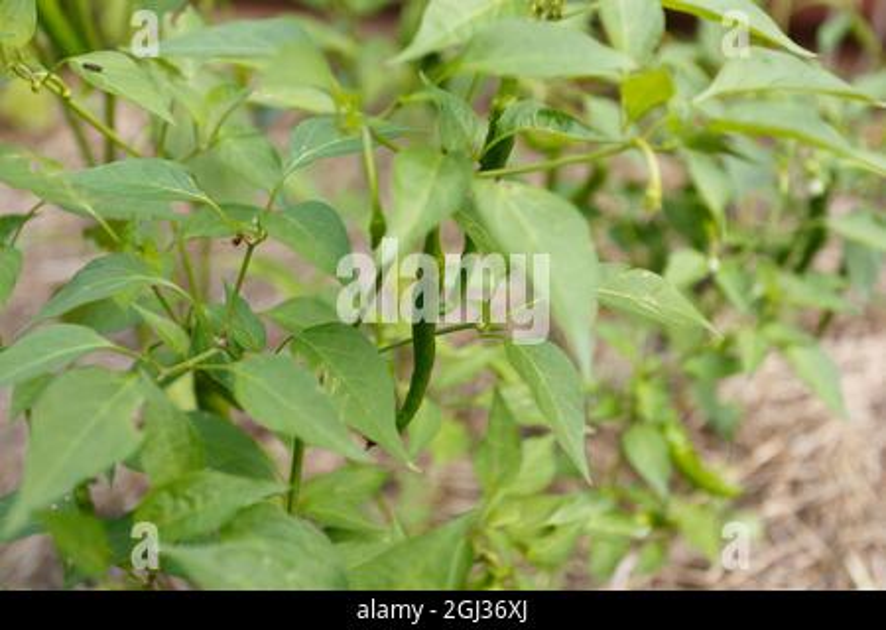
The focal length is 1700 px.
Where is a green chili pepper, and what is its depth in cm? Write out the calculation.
Position in the image: (422, 351)
Endpoints: (402, 430), (438, 229)
Apparent size = √((438 - 402)² + (430 - 229)²) = 204 px
True size ≈ 8.9 cm
Distance = focal length × true size / apparent size = 1700 × 8.9 / 204 = 74.2 cm
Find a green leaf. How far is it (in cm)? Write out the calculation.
Position in the image: (548, 239)
Endpoints: (505, 182), (589, 371)
Apparent size = √((589 - 505)² + (371 - 182)²) = 207 px
True size ≈ 7.3 cm
Distance = focal length × true size / apparent size = 1700 × 7.3 / 207 = 60.0 cm
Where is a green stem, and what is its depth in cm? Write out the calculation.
Position in the image: (554, 162)
Endpoints: (479, 176), (625, 146)
Apparent size = √((625 - 479)² + (176 - 146)²) = 149 px
True size ≈ 5.7 cm
Distance = focal length × true size / apparent size = 1700 × 5.7 / 149 = 65.0 cm
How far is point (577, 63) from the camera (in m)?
0.603
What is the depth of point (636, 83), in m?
0.638
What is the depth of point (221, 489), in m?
0.651
